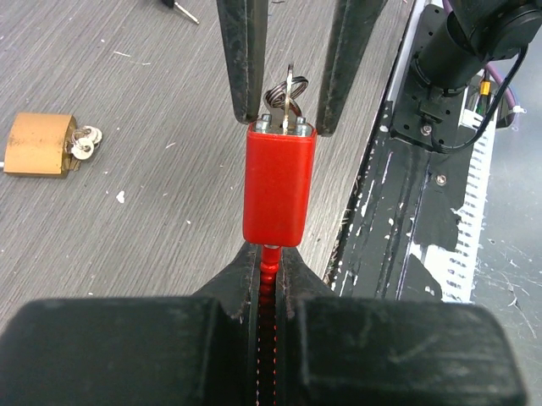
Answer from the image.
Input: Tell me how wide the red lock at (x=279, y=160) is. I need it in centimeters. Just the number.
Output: 1.6
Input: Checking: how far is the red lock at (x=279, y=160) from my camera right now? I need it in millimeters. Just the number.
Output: 82
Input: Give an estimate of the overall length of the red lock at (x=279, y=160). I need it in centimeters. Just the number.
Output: 3.0
